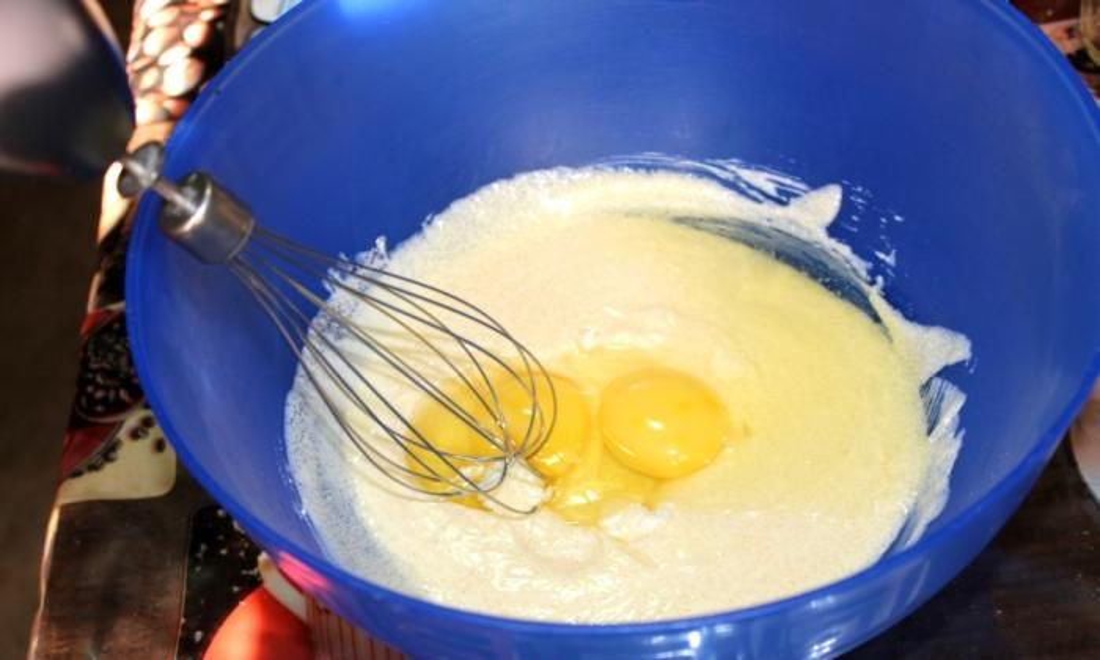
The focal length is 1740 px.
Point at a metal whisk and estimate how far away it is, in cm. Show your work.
Pixel: (371, 348)
Edges: (123, 159), (528, 454)
Apparent size = √((528 - 123)² + (454 - 159)²) = 501 px
Real size ≈ 10.5 cm
Depth = focal length · real size / apparent size = 1740 · 10.5 / 501 = 36.5 cm
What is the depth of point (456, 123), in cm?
38.5
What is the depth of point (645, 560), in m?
0.341
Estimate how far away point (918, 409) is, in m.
0.365
